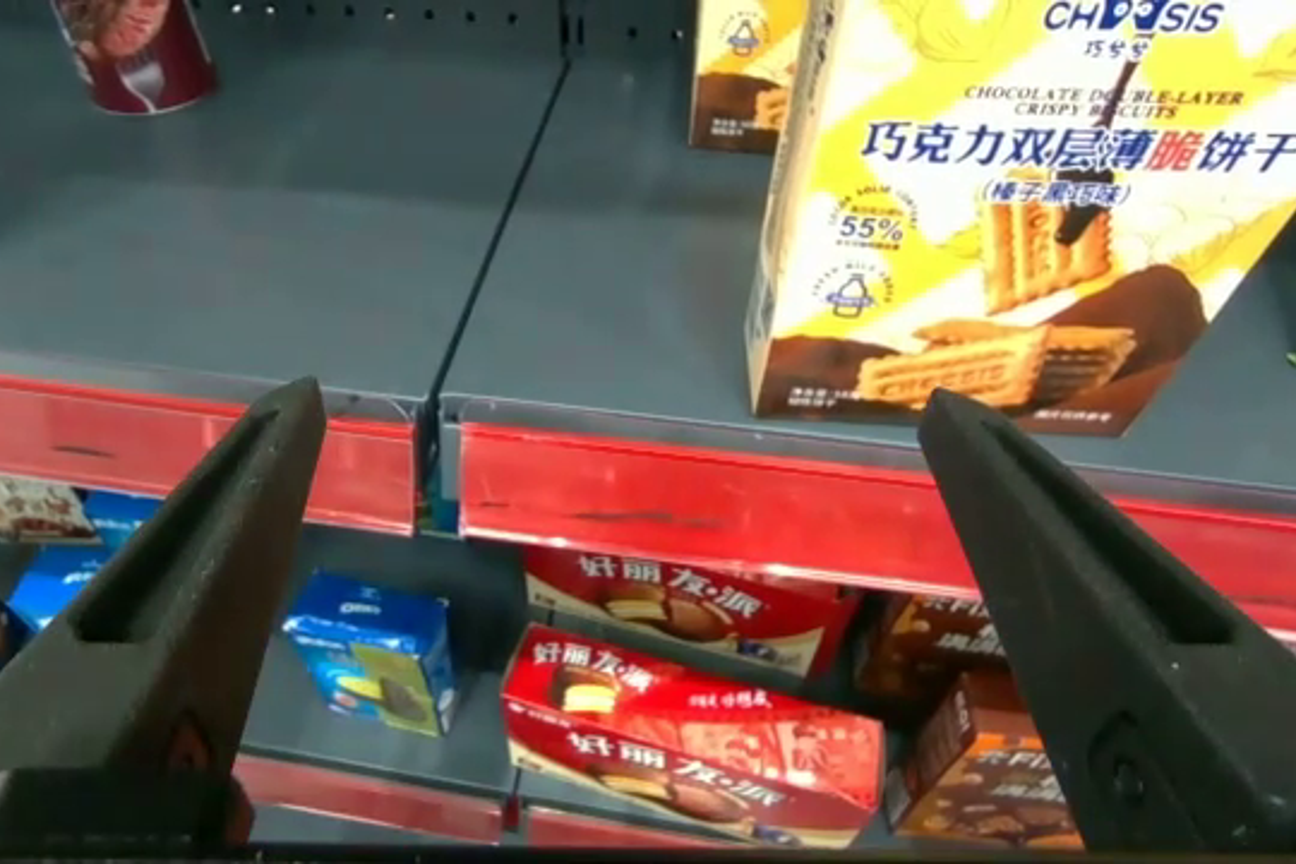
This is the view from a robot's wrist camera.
> What's the biggest dimension of the red pack @ column 728, row 754?
241 mm
> I want to know how far the yellow-and-brown biscuit box @ column 1052, row 164 is from the camera.
187 mm
